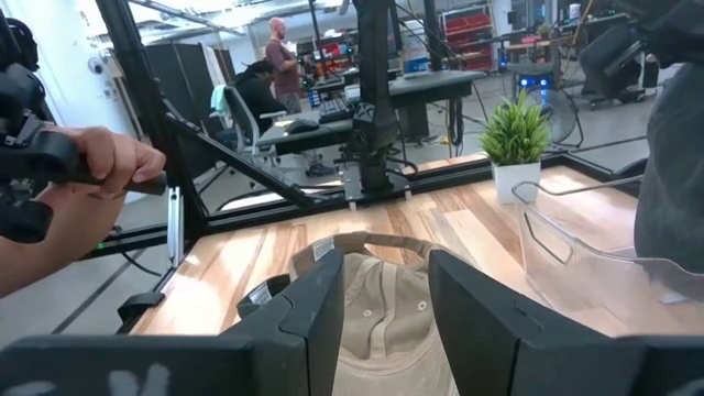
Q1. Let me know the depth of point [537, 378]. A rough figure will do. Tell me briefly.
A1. It's roughly 54 millimetres from the lens.

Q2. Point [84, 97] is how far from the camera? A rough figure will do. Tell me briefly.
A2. The depth is 3465 millimetres.

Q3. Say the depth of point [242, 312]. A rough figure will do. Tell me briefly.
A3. Estimated at 333 millimetres.

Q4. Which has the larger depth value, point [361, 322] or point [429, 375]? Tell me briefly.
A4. Point [361, 322] is further.

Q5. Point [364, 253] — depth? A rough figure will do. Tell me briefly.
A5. It's 418 millimetres away.

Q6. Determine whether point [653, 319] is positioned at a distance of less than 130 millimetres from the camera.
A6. no

